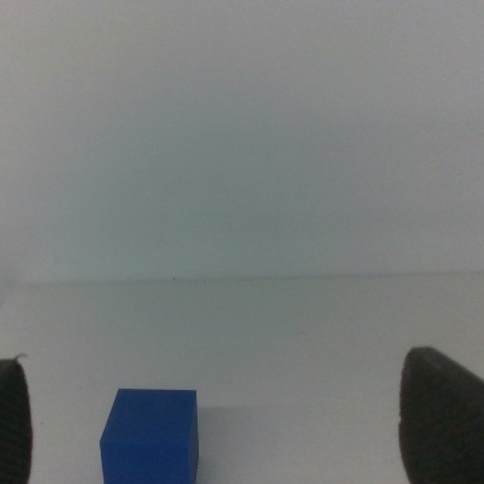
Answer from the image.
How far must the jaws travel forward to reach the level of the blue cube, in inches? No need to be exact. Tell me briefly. Looks like 7 inches.
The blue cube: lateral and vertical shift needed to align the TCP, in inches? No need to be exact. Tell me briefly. 1 inch to the left and 6 inches down should do it.
